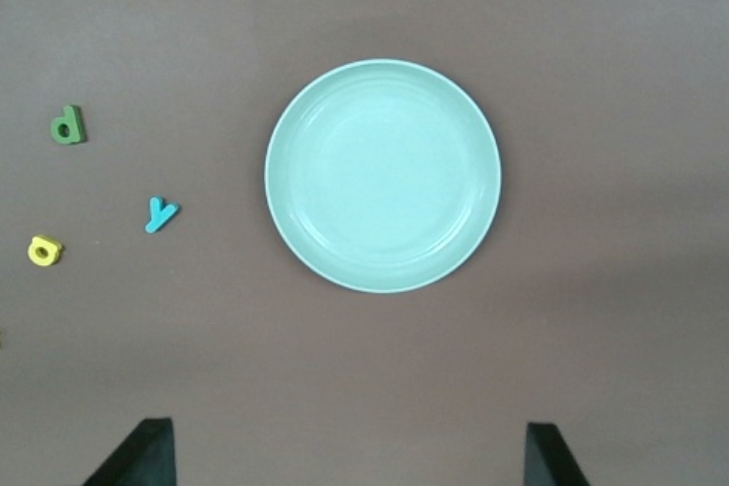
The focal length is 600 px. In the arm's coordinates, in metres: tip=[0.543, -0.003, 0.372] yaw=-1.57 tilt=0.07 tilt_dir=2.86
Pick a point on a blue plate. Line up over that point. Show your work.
Blue plate: pixel (382, 173)
Where the gripper would land: (386, 207)
Offset right in the picture ≈ -0.003 m
Offset up in the picture ≈ 0.031 m
Picture right, in the arm's axes = (cos(yaw), sin(yaw)) = (cos(-1.57), sin(-1.57)) = (0.001, -1.000)
Picture up, in the arm's axes = (-sin(yaw), cos(yaw)) = (1.000, 0.001)
Move = offset right × picture right + offset up × picture up = -0.003 × (0.001, -1.000) + 0.031 × (1.000, 0.001) = (0.031, 0.003) m
Goal = tip + move = (0.543, -0.003) + (0.031, 0.003) = (0.574, 0.000) m
Distance to move = √(0.031² + 0.003²) = 0.031 m
Lined up to begin with (within 0.02 m)? 0.031 ≥ 0.02, so no
